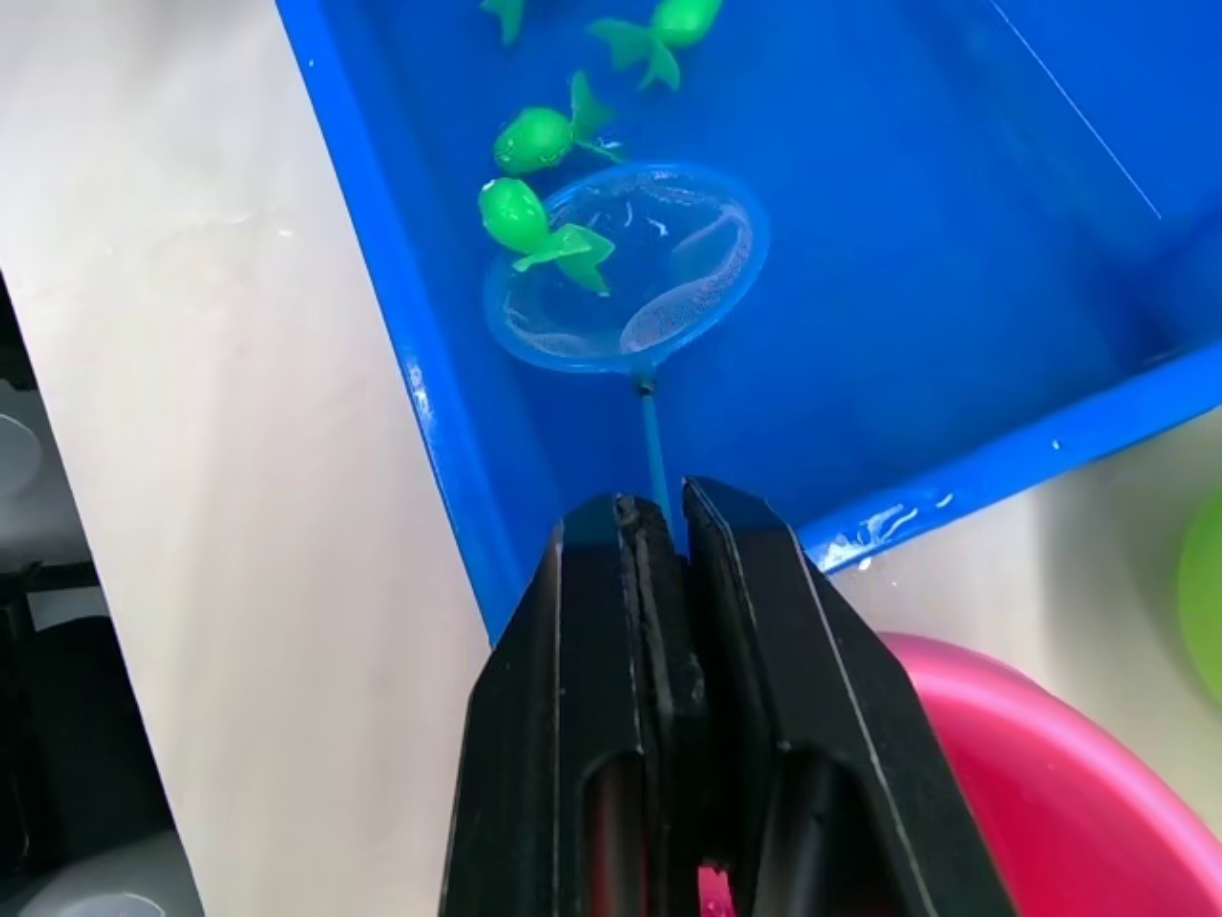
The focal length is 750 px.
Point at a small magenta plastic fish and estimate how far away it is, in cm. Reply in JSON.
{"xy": [541, 134], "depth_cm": 21.0}
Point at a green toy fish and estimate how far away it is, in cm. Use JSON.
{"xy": [510, 209], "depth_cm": 18.6}
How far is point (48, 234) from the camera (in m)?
0.269
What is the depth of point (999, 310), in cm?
19.3
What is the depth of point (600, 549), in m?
0.073
